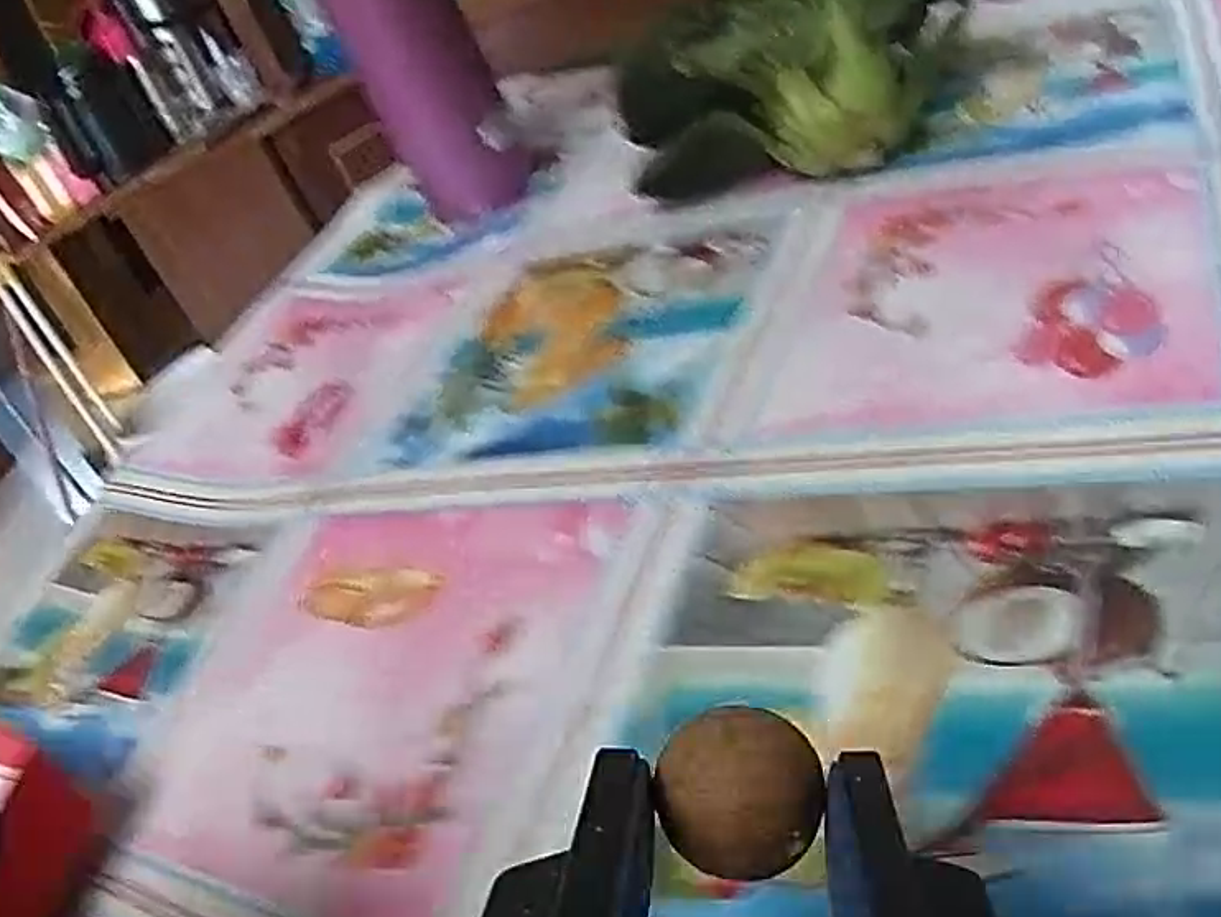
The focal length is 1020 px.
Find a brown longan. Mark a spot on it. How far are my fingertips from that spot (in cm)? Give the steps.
Where the fingertips would meet: pixel (746, 796), depth ≈ 12.9 cm
Brown longan: pixel (741, 789), depth ≈ 11.4 cm
Ahead = object depth - fingertip depth = 11.4 - 12.9 = -1.5 cm
Right of the fingertips ≈ -0.1 cm
Down from the fingertips ≈ -0.5 cm
Total distance = √(ahead² + right² + down²) = √((-1.5)² + (-0.1)² + (-0.5)²) = 1.6 cm
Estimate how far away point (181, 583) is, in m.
0.321
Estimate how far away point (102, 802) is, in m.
0.248
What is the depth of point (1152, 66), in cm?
34.9
